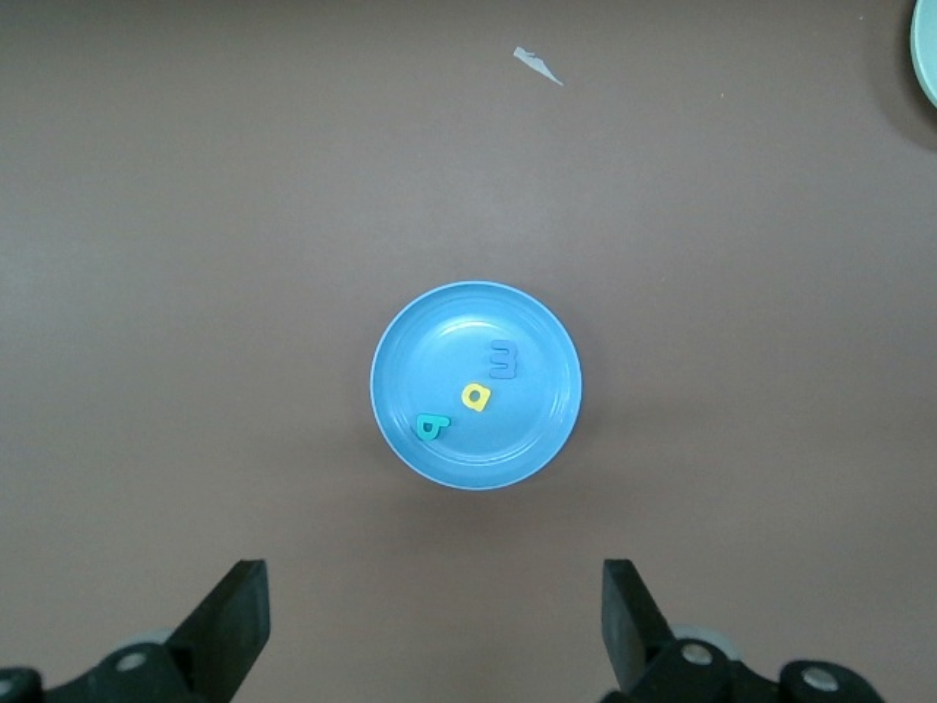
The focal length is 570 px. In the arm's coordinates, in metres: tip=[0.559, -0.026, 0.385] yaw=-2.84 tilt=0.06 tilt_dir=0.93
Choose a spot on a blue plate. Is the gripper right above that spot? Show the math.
Blue plate: at (476, 377)
Where the gripper would land: (482, 372)
Gap right in the picture ≈ -0.006 m
Gap up in the picture ≈ -0.005 m
Picture right, in the arm's axes = (cos(yaw), sin(yaw)) = (cos(-2.84), sin(-2.84)) = (-0.955, -0.297)
Picture up, in the arm's axes = (-sin(yaw), cos(yaw)) = (0.297, -0.955)
Move = gap right * picture right + gap up * picture up = -0.006 * (-0.955, -0.297) + (-0.005) * (0.297, -0.955) = (0.004, 0.007) m
Goal = tip + move = (0.559, -0.026) + (0.004, 0.007) = (0.563, -0.019) m
Distance to move = sqrt(0.004^2 + 0.007^2) = 0.008 m
Lined up (within 0.02 m)? 0.008 < 0.02, so yes
